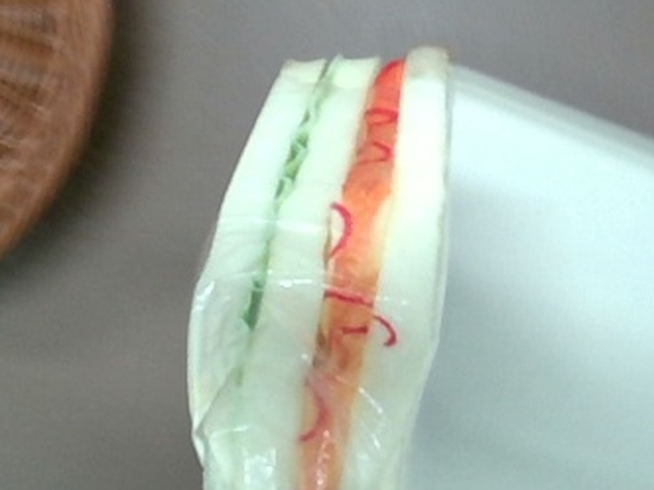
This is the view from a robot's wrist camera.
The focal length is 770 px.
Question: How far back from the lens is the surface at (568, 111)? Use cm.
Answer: 35.4 centimeters, roughly.

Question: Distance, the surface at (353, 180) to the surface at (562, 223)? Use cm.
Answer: That's roughly 22.2 centimeters.

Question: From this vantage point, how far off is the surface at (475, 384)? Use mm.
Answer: I'd say 376 millimeters.

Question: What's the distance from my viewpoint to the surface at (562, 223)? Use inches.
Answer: The surface at (562, 223) sits about 14.2 inches away.

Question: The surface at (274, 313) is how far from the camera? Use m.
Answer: Maybe 0.149 meters.

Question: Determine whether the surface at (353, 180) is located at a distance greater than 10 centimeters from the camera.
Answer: yes

